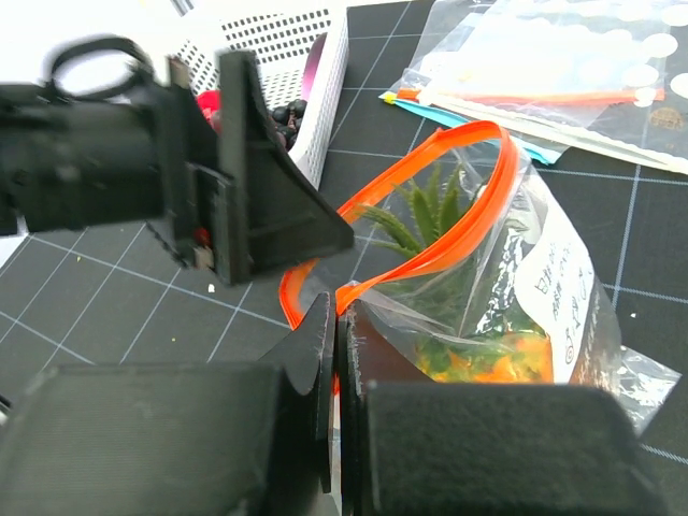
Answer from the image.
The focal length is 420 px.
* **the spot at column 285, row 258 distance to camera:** 212 mm
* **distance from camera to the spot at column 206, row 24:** 594 mm
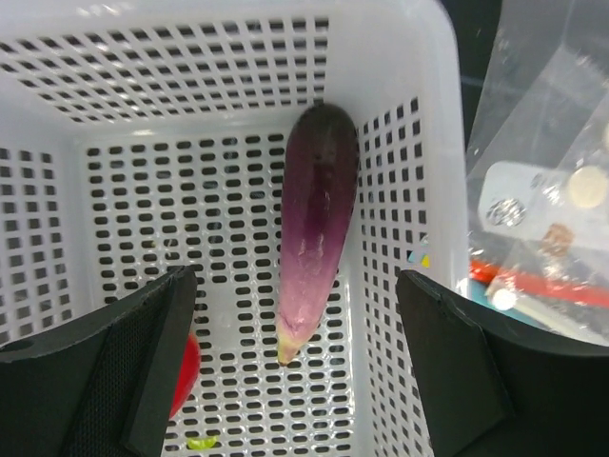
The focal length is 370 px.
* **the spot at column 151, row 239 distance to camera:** 269 mm
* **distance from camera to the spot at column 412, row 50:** 159 mm
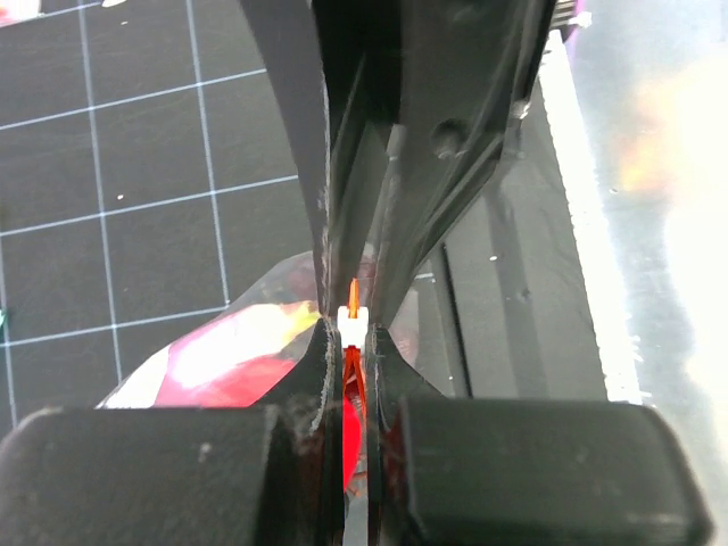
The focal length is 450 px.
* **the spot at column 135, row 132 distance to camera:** 412 mm
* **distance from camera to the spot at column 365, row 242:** 160 mm
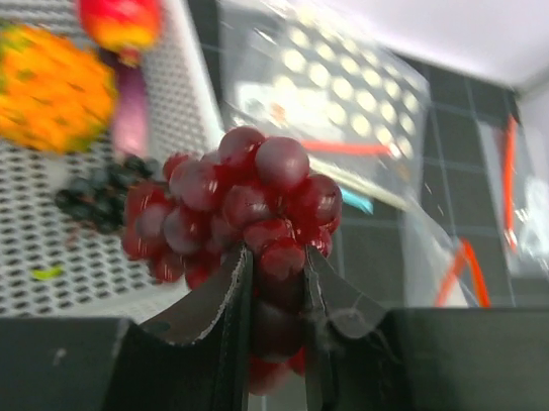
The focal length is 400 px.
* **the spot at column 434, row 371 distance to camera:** 31 mm
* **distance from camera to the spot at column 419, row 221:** 563 mm
